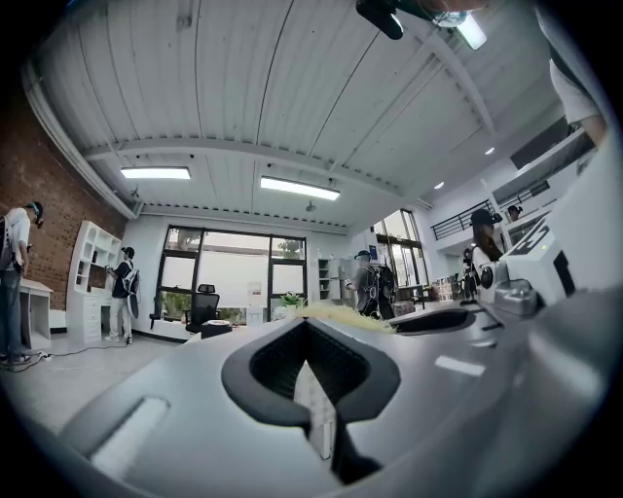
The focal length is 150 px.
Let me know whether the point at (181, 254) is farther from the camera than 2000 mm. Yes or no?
yes
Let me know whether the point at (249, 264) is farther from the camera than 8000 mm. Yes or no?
no
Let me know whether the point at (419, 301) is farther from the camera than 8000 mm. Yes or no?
no
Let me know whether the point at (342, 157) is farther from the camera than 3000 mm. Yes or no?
no
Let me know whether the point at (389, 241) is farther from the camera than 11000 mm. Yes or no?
no
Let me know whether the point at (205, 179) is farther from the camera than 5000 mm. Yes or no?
no
